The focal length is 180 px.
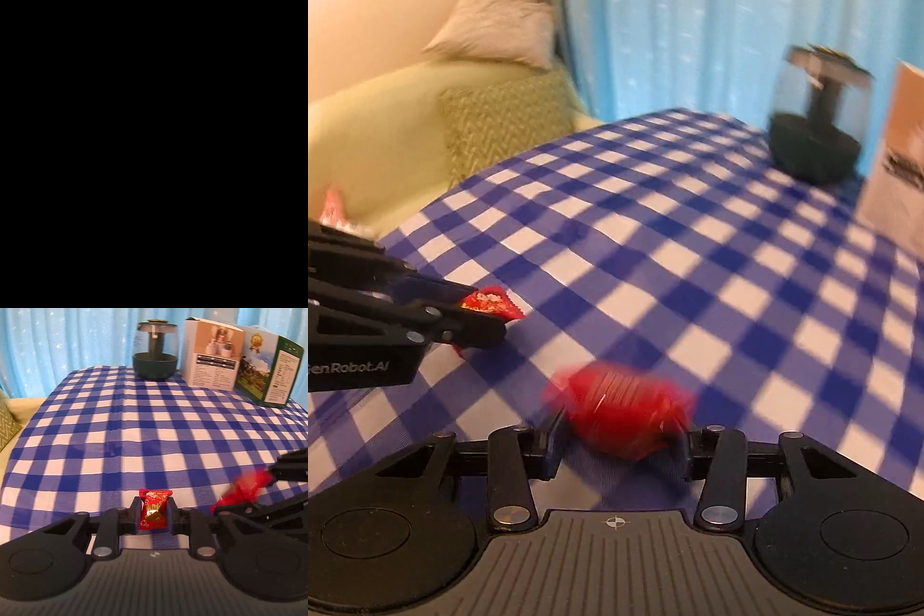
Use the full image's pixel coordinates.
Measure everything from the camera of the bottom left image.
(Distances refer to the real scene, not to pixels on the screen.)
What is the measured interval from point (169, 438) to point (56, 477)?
175mm

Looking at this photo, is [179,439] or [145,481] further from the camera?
[179,439]

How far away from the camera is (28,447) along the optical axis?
0.778ft

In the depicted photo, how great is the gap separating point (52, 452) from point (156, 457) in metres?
0.157

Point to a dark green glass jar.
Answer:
[155, 353]

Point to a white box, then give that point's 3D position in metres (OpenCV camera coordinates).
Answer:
[214,355], at (0.152, -0.267, 0.365)

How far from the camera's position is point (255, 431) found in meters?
0.307

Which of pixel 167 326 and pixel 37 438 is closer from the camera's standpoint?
pixel 37 438

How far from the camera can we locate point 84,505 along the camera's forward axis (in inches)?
7.32

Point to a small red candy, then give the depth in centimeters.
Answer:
(155, 497), 15.5 centimeters

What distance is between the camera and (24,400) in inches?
29.00

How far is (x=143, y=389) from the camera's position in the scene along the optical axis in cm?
39.4

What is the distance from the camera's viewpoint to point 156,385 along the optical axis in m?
0.415

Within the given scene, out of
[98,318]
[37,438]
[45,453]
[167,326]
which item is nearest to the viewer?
[45,453]

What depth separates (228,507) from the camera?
0.515 feet

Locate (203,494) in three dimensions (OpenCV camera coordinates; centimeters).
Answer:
(6.0, 4.0, 20.7)

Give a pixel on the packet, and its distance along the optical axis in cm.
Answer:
(242,487), 15.4 cm

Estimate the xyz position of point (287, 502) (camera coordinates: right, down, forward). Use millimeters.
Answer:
(108, 34, 111)

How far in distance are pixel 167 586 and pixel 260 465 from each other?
0.264m

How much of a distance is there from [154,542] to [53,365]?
3.080 ft

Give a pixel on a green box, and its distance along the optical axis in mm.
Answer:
(270, 371), 318 mm

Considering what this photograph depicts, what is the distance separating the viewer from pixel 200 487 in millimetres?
214

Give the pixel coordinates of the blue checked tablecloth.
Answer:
(159,426)
